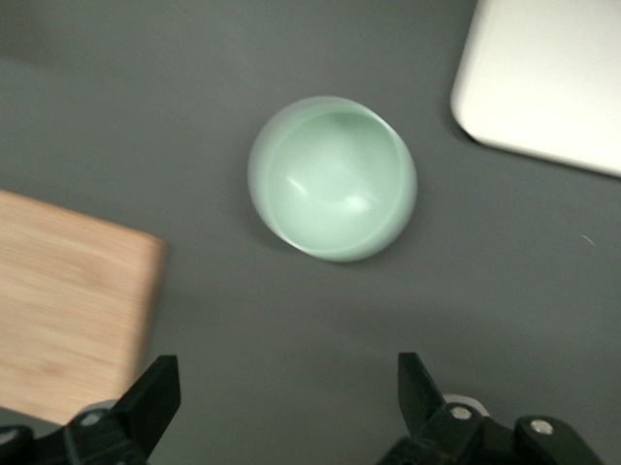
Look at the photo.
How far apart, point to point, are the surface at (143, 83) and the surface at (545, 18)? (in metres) 0.398
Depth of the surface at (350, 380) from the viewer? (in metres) 0.404
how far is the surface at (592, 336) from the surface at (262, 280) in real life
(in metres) 0.342
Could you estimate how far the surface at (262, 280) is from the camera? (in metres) 0.400
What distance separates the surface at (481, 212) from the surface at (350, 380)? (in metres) 0.222
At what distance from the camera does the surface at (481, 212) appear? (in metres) 0.375
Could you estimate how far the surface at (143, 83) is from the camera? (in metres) 0.389
